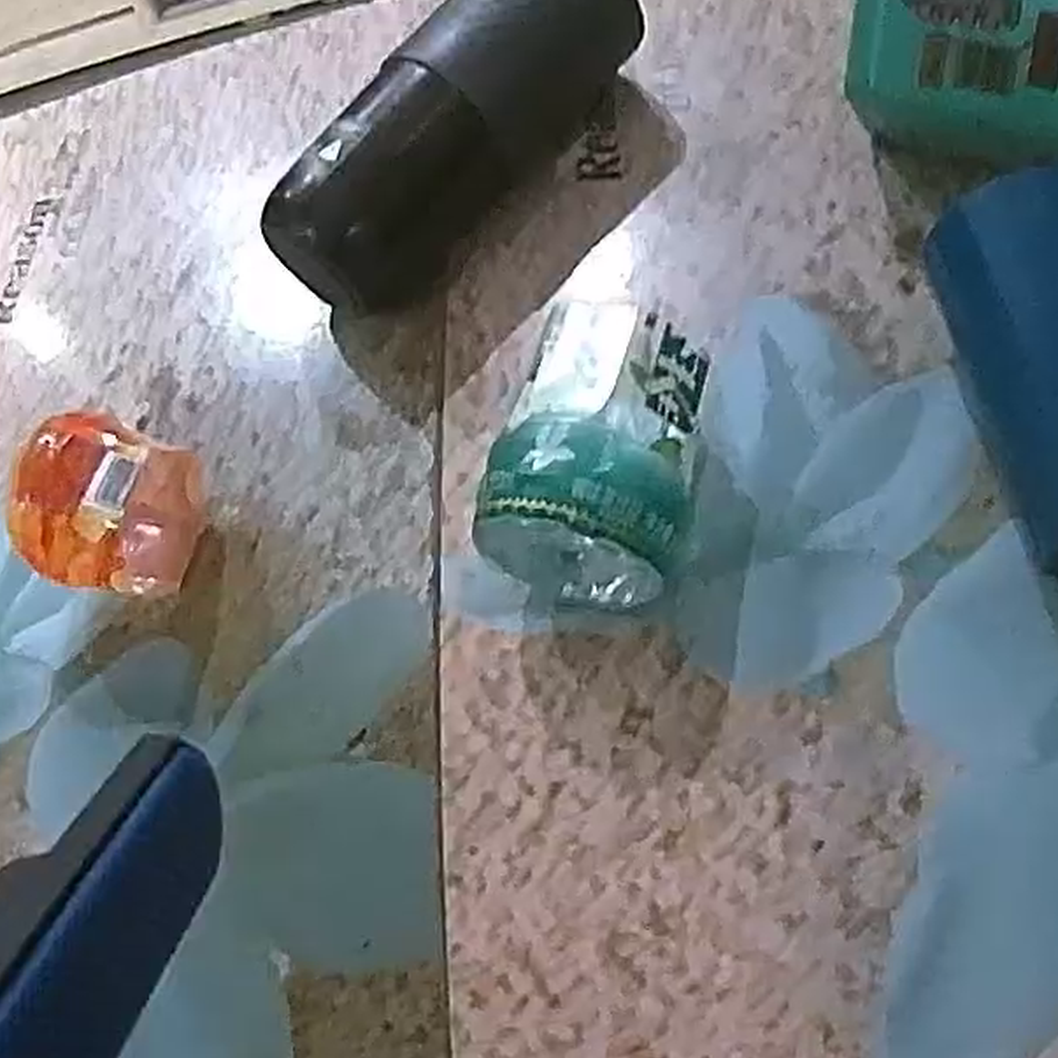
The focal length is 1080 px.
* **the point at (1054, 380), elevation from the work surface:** 5.6 cm
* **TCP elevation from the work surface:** 19.4 cm
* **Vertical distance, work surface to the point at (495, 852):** 0.0 cm
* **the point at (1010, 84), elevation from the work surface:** 6.7 cm
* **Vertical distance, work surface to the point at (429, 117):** 6.6 cm
